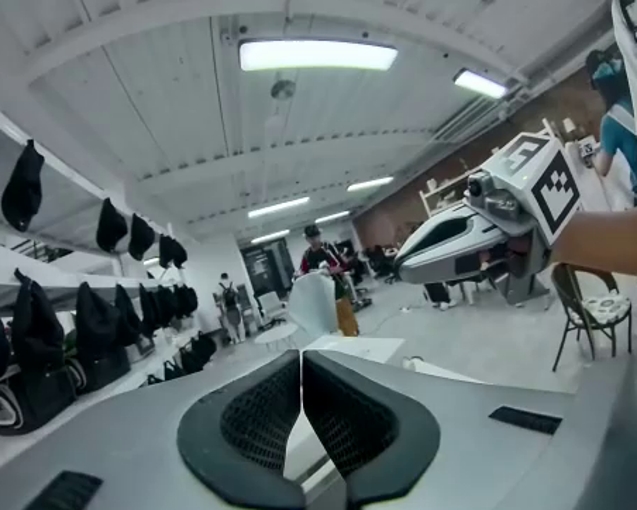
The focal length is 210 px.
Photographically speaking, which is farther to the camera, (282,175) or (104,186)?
(282,175)

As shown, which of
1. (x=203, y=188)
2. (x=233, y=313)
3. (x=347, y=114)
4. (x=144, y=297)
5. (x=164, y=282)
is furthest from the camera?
(x=233, y=313)

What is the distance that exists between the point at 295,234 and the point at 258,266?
3.856 feet

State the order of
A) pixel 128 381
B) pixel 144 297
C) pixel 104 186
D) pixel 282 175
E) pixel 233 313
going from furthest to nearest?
pixel 233 313 > pixel 282 175 > pixel 104 186 > pixel 144 297 > pixel 128 381

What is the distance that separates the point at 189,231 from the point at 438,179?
19.425 ft

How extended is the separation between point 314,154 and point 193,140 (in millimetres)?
1781

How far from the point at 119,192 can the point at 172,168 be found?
829 mm

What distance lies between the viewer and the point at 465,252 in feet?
0.57

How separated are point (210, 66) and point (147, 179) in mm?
1853

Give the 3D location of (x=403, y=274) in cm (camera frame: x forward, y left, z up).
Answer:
(20.5, -8.4, -1.9)

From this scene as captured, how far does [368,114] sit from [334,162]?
4.061ft

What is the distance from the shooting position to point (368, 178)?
16.096ft

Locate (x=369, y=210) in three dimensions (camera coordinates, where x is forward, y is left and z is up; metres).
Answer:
(5.448, -1.348, 1.148)

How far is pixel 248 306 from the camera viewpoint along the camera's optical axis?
4.84 m

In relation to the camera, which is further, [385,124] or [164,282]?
[385,124]

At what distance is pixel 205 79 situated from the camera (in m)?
1.32

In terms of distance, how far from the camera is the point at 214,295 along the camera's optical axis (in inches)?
185.51

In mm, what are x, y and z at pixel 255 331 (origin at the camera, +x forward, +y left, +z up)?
(4810, 1471, -1856)

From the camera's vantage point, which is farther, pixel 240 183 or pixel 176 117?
pixel 240 183

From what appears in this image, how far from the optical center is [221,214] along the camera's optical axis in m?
4.49

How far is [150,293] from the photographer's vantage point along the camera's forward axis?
0.95 m

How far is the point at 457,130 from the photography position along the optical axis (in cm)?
346.3

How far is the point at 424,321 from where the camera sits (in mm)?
2850
